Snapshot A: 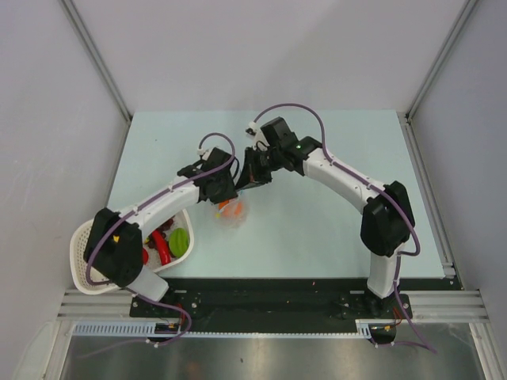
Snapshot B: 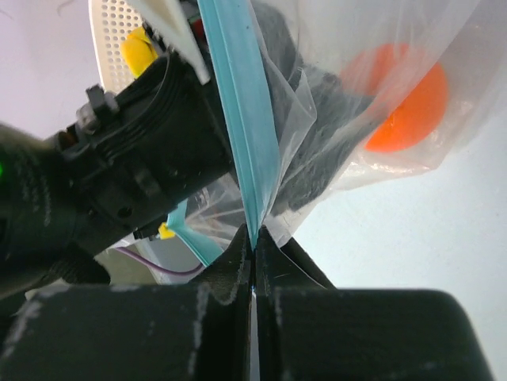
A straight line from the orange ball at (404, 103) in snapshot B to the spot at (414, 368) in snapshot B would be 25.8 cm long.
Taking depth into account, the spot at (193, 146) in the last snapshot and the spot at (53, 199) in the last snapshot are 6.5 cm apart.
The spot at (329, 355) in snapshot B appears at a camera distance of 3.0 cm.
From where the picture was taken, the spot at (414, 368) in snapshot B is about 2.9 cm away.
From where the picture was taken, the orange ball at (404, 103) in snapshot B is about 24.9 cm away.
